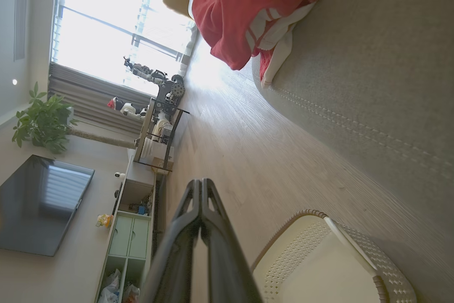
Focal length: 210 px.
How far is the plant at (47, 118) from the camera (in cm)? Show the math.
Real size ~ 72.0 cm
Edge pixels: (17, 112), (66, 122)
Size in pixels = sqrt((66 - 17)**2 + (122 - 112)**2) = 50 px
Depth = focal length * real size / size in pixels = 210 * 72.0 / 50 = 302.4 cm
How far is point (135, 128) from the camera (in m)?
3.90
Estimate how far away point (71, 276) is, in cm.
172.8
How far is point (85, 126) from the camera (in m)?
3.64
